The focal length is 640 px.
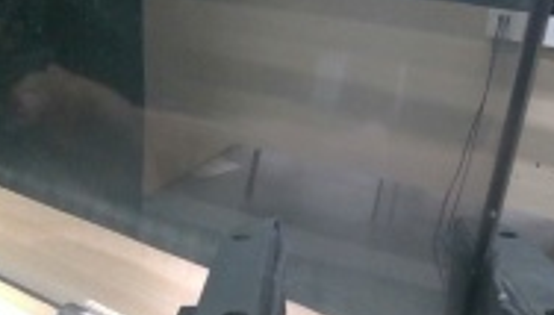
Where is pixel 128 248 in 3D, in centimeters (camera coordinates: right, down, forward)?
(-3.1, 1.9, 13.3)

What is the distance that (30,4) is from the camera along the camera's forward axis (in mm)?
137

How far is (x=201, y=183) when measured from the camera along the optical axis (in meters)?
0.113

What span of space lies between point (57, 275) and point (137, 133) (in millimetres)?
51

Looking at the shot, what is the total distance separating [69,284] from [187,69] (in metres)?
0.069

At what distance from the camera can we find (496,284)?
7.8cm

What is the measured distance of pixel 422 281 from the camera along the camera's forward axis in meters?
0.089

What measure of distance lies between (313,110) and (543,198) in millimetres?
1281

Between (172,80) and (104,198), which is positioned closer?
(172,80)

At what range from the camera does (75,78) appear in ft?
0.437

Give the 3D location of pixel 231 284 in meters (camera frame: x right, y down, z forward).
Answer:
(-0.006, 0.016, 0.080)

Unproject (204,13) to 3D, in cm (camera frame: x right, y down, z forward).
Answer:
(-1.1, -2.2, 10.3)

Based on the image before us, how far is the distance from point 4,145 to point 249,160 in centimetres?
8.4

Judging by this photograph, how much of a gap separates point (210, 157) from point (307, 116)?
0.022 metres

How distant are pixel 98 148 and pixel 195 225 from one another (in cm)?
3.0

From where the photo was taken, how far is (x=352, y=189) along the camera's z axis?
92 mm

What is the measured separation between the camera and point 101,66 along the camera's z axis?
0.126 metres

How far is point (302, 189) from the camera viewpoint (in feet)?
0.318

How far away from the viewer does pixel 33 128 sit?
14.9 cm
